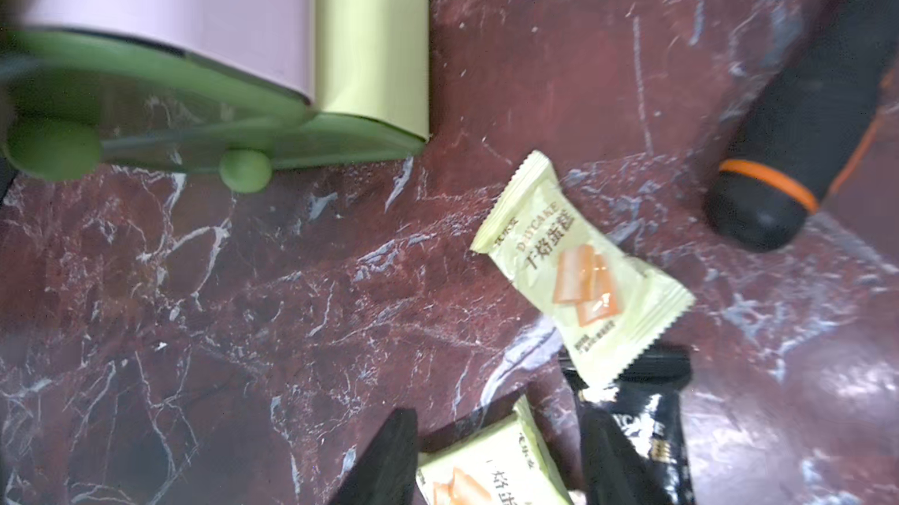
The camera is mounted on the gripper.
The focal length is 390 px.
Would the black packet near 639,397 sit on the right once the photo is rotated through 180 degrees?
No
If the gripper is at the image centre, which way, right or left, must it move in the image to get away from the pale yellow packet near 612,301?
Left
